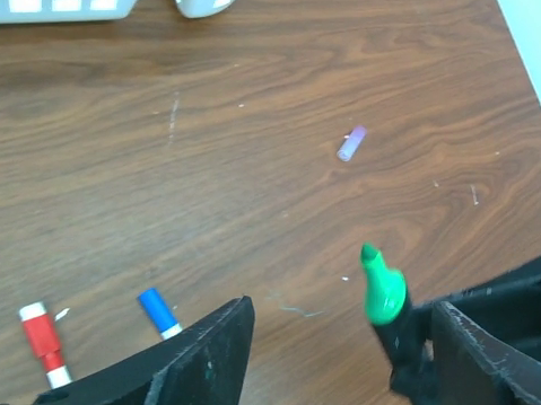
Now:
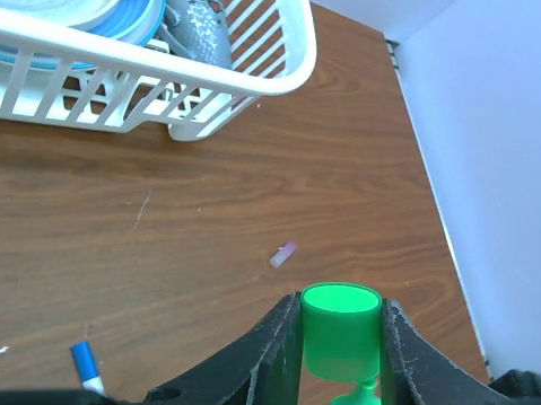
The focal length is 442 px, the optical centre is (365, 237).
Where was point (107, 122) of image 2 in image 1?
[95, 5]
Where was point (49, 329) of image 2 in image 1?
[106, 281]
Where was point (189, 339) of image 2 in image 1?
[265, 262]
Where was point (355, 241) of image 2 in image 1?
[431, 113]
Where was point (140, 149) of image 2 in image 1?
[150, 39]
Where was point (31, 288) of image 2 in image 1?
[71, 237]
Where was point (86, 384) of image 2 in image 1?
[165, 334]
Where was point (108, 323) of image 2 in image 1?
[171, 261]
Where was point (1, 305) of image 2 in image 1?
[44, 263]
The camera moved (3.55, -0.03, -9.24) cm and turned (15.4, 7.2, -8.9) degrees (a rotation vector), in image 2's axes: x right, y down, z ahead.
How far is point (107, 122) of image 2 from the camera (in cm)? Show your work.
Same point in image 1: (95, 5)
Lens distortion: small
Without the rotation = (95, 5) rotated by (-15.4, -7.2, 8.9) degrees = (79, 88)
Shift in y = 88 − 122 = -34 px
Pixels from centre = 88 − 237 = -149 px
Depth = (focal length × move down − pixels from centre × move ahead) ÷ shift = (442 × (-0.03) − (-149) × (-9.24)) ÷ (-34) = (-13.26 − 1376.76) ÷ (-34) = -1390.02 ÷ (-34) = 40.9 cm
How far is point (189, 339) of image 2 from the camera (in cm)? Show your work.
Same point in image 1: (265, 262)
Lens distortion: small
Without the rotation = (265, 262) rotated by (-15.4, -7.2, 8.9) degrees = (185, 367)
Shift in y = 367 − 339 = 28 px
Pixels from centre = 367 − 237 = 130 px
Depth = (focal length × move down − pixels from centre × move ahead) ÷ shift = (442 × (-0.03) − 130 × (-9.24)) ÷ 28 = (-13.26 − (-1201.2)) ÷ 28 = 1187.94 ÷ 28 = 42.4 cm
